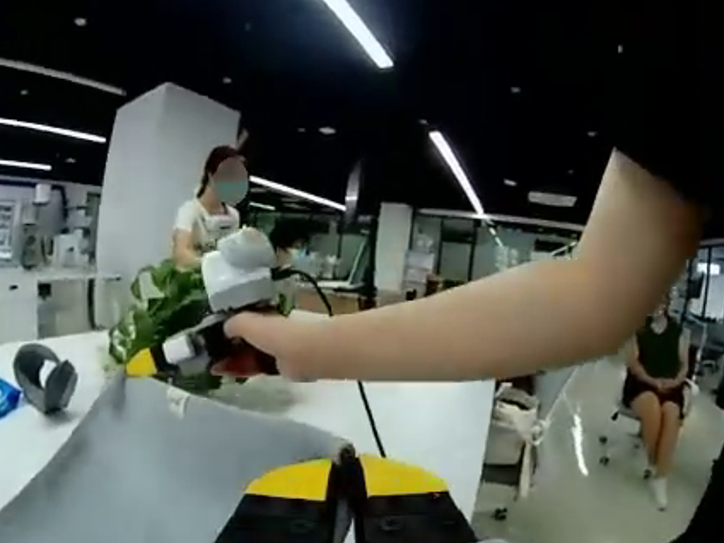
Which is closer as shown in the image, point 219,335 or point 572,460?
point 219,335

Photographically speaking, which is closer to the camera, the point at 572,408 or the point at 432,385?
the point at 432,385

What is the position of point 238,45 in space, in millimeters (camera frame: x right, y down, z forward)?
(-1059, -1981, 2561)

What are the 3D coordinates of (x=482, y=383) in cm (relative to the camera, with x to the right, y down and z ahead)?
(35.0, 32.0, 97.2)

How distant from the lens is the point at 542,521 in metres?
1.209

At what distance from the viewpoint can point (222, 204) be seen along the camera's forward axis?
64.81 inches

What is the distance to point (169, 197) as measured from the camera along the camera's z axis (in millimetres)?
3007

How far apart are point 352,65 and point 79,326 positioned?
367.9cm

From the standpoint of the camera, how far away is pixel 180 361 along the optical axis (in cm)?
30.0

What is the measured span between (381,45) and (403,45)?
0.436 meters

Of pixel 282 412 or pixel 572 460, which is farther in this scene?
pixel 572 460

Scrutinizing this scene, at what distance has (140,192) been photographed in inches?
111.24

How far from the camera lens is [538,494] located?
143.3 cm

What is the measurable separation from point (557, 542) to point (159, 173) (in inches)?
152.85

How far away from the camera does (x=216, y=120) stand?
133.31 inches

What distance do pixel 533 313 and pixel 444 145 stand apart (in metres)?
4.329

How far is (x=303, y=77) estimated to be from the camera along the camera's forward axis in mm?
3092

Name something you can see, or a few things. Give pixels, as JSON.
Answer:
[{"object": "grey towel", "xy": [82, 509]}]
